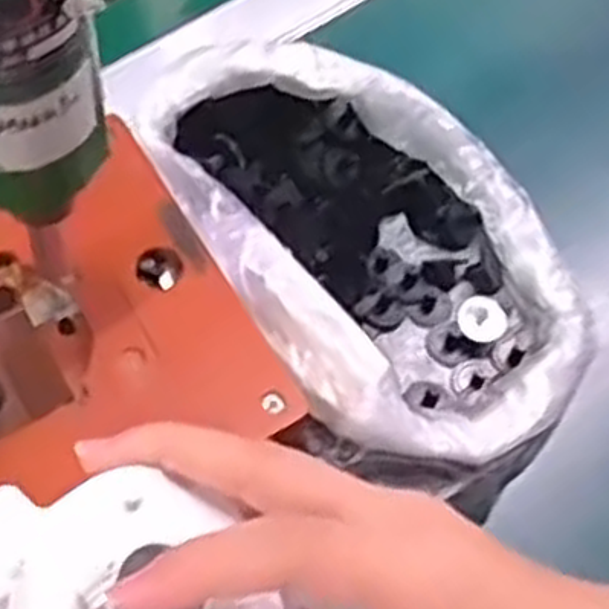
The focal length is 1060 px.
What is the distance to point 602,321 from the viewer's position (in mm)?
479

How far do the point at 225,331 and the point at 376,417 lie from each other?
63 millimetres

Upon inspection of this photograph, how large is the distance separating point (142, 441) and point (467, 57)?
0.34 metres

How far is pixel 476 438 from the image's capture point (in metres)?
0.41

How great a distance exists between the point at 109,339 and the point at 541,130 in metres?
0.26

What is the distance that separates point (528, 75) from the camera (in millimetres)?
547

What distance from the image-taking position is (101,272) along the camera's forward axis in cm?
38.6

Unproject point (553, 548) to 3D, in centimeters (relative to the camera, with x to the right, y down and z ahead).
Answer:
(9.5, 9.3, 42.6)

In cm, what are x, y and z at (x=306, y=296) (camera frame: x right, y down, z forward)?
(0.0, -0.3, 40.8)

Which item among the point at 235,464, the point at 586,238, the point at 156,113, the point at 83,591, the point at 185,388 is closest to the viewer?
the point at 83,591

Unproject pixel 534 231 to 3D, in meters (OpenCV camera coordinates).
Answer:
(0.100, -0.032, 0.470)

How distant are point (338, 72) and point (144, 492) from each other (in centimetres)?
25.4

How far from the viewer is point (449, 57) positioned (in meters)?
0.54

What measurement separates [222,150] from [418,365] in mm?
127

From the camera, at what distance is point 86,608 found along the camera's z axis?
248 mm

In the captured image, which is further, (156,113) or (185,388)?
(156,113)

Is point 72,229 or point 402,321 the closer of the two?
point 72,229

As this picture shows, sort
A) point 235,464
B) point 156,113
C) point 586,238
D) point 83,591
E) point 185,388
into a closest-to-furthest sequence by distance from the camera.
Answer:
1. point 83,591
2. point 235,464
3. point 185,388
4. point 156,113
5. point 586,238

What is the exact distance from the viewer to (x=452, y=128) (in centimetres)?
47.6

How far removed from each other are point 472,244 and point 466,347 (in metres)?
0.05

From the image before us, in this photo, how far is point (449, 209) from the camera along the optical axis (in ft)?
1.58

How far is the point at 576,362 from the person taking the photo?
1.446ft

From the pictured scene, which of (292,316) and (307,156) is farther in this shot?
(307,156)
